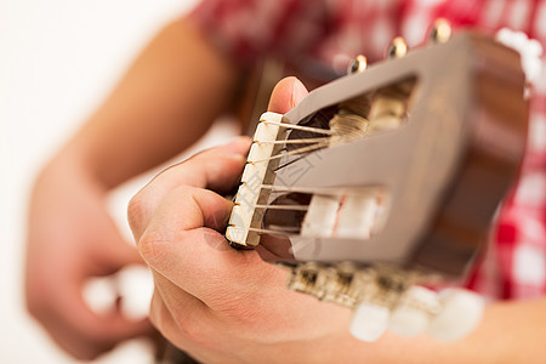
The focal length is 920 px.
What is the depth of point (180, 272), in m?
0.366
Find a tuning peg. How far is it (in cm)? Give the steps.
Pixel: (456, 314)
Edge pixels: (434, 336), (476, 294)
Span in the image = √((476 − 434)² + (336 − 294)²) = 59 px
True span ≈ 2.0 cm
Distance from the camera = focal length × true span / span in the image = 920 × 2.0 / 59 = 31.2 cm
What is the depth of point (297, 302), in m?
0.374
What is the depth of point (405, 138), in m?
0.302
